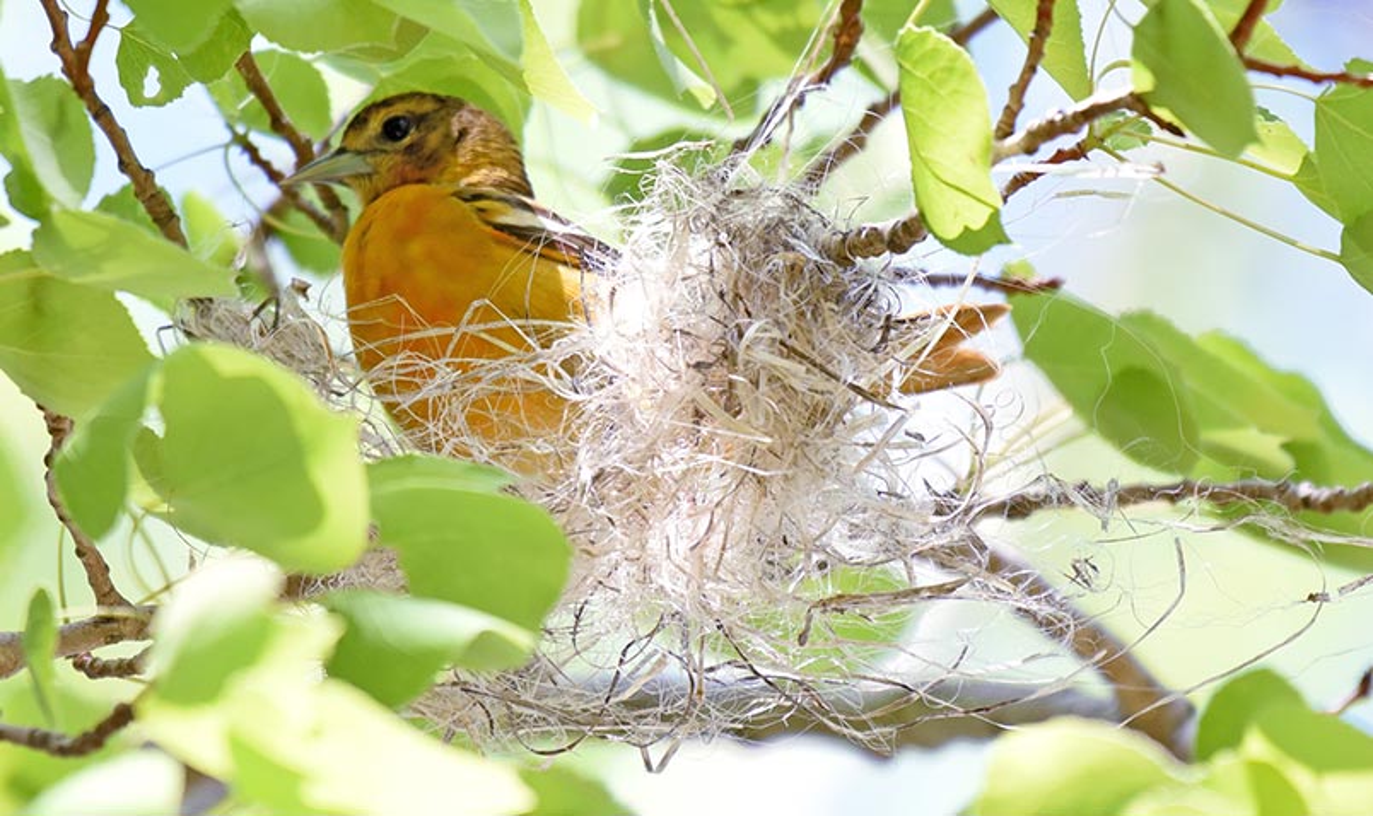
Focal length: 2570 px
Question: Depth reading at the female baltimore oriole? Reply in plain English.
Answer: 57.0 cm from the camera.

